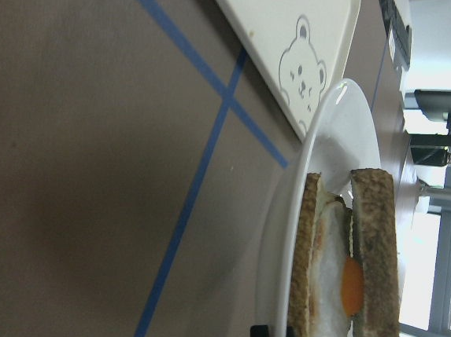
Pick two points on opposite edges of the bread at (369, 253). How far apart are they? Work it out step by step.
Actual size ≈ 1.9 cm
Edge pixels: (354, 254), (396, 253)
Size in the image = √((396 - 354)² + (254 - 253)²) = 42 px
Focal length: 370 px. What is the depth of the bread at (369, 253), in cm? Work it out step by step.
Depth = focal length · actual size / size in the image = 370 · 1.9 / 42 = 16.7 cm
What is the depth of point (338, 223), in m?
0.188
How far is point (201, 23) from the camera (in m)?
0.253
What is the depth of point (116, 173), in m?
0.204
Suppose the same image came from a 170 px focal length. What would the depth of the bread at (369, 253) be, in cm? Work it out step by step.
Depth = focal length · actual size / size in the image = 170 · 1.9 / 42 = 7.7 cm
